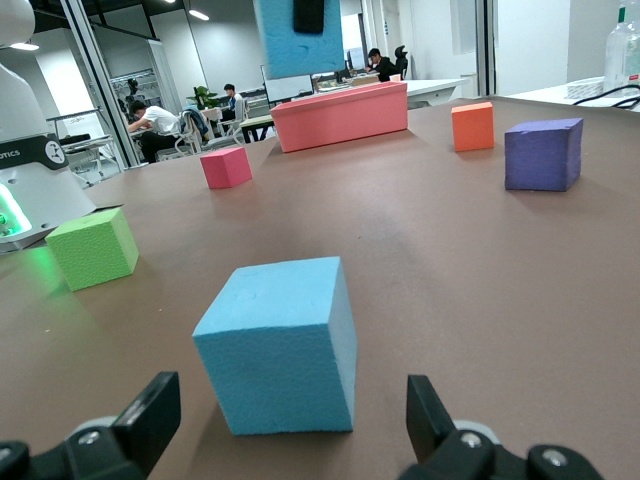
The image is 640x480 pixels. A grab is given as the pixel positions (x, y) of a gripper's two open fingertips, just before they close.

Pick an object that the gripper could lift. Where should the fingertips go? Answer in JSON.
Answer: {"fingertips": [[201, 393], [337, 296]]}

